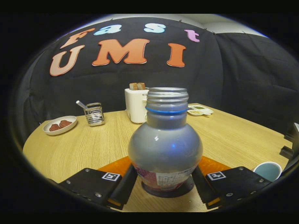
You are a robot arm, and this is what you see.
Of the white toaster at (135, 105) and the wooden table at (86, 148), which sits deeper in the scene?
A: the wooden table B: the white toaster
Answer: B
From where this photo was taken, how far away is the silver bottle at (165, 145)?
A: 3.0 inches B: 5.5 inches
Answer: A
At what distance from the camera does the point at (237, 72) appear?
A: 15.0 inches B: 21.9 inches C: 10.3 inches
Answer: B
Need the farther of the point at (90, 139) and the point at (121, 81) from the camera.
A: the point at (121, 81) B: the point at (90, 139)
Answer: A
